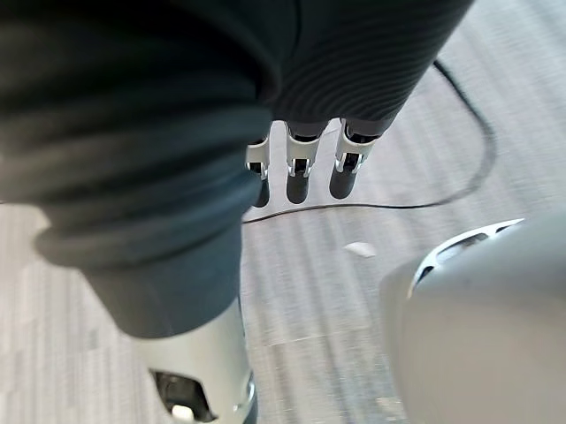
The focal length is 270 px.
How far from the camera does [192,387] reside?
7.1 cm

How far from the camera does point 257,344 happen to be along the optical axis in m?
0.62

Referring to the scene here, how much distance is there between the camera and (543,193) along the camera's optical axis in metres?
0.47

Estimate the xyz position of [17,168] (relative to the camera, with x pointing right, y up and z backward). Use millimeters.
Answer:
(-38, 8, -39)

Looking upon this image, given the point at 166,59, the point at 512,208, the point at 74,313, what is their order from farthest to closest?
the point at 74,313, the point at 512,208, the point at 166,59

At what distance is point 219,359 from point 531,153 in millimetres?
660

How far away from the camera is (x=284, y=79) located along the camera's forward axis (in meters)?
0.07

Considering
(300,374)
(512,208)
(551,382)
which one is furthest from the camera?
(300,374)

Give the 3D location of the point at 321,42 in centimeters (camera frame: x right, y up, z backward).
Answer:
(1.0, 4.1, -6.0)

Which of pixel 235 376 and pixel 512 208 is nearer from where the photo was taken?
pixel 235 376

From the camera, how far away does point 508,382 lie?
145 millimetres

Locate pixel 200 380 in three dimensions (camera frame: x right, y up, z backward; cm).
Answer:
(-2.0, -4.1, -7.0)

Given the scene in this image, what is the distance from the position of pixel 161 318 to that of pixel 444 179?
1.996 ft

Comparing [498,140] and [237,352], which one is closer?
[237,352]

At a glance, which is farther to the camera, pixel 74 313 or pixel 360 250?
pixel 74 313

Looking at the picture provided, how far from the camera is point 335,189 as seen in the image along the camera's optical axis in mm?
204

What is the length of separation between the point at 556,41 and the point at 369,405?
795 mm

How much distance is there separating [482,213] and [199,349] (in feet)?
1.96

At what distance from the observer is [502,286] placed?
0.16 m

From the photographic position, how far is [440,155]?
546mm

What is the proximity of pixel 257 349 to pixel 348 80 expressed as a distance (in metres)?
0.64

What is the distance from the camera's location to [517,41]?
52.7 cm

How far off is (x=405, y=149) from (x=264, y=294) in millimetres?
451
